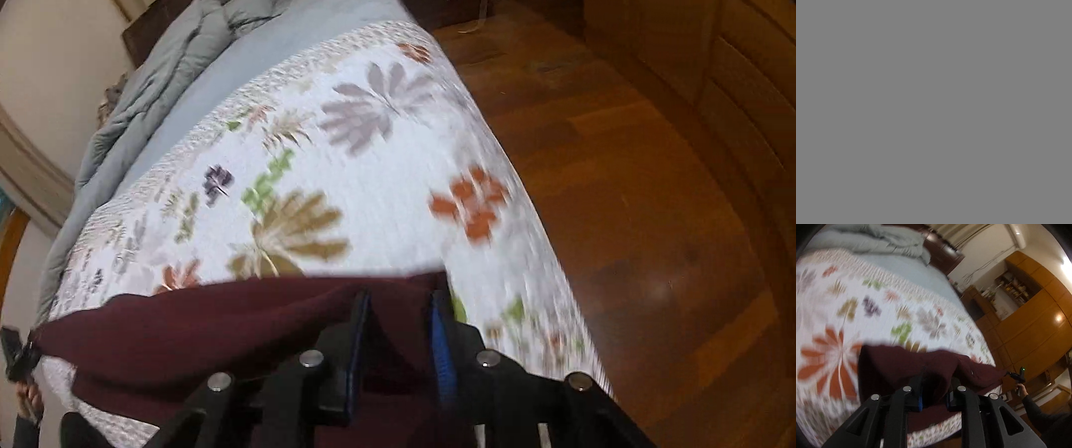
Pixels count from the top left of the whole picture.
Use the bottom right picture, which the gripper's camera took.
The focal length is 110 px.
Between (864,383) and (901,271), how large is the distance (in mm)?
735

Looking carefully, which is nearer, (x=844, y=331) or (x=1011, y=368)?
(x=844, y=331)

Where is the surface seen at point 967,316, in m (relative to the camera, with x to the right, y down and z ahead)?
(0.325, -0.239, 0.971)

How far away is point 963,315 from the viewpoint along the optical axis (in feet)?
2.92

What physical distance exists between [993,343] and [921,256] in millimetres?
1827

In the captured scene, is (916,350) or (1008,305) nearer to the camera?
(916,350)

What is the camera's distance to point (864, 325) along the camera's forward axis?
0.22 meters

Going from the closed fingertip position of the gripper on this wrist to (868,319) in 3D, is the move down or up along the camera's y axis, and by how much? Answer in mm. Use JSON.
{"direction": "up", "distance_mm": 93}

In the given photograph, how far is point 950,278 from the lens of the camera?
2014mm

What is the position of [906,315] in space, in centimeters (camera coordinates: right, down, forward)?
(-10.6, -9.7, 38.1)

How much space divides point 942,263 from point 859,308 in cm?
197.8

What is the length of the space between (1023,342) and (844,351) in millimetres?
1964

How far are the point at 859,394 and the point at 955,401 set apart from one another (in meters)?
0.17

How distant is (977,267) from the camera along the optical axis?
1848mm

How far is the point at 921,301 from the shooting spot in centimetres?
52.6

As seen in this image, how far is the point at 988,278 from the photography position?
212.7 cm

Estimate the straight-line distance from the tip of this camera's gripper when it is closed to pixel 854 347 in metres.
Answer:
0.17

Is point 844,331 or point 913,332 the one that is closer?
point 844,331

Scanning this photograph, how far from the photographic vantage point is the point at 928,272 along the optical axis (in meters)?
1.03

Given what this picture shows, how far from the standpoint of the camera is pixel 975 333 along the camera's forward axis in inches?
32.20

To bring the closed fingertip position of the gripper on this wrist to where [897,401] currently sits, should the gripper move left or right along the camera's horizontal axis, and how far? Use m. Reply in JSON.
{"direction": "left", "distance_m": 0.024}

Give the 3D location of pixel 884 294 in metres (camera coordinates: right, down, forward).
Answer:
(-0.204, -0.190, 0.365)

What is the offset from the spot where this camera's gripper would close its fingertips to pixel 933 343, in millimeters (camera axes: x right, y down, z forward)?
(-4, -24, 251)

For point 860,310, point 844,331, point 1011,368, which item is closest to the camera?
point 844,331

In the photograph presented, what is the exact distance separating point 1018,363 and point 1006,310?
1.42 meters

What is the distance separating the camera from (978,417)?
44mm

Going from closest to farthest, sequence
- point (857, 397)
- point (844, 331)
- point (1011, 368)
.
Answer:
point (857, 397)
point (844, 331)
point (1011, 368)
